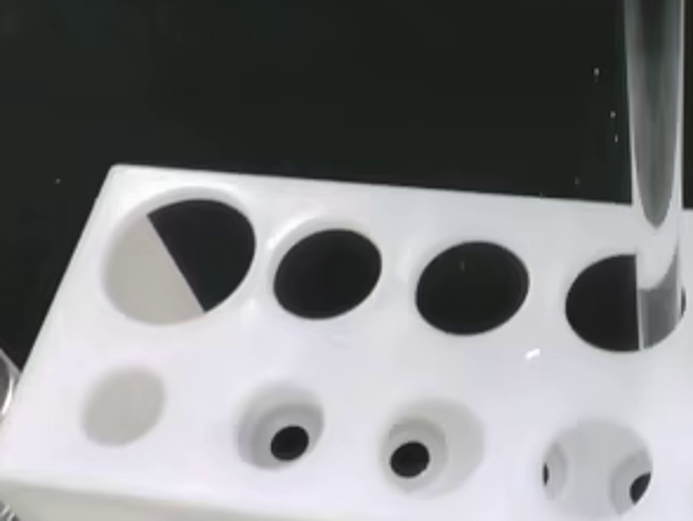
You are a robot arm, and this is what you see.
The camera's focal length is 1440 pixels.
**Question:** closer one? the point at (333, 239) / the point at (684, 376)
**Answer:** the point at (684, 376)

**Question:** Compute the depth of the white rack at (616, 465) in camera coordinates. Answer in inches. A rough figure will do.
**Answer:** 10 inches

**Question:** How long would a straight line from the point at (684, 376) to the point at (53, 3) be, in inches? A rough figure will do.
**Answer:** 11 inches

**Question:** What's the camera depth reading for the point at (663, 359), in inches? A rough figure will do.
**Answer:** 10 inches

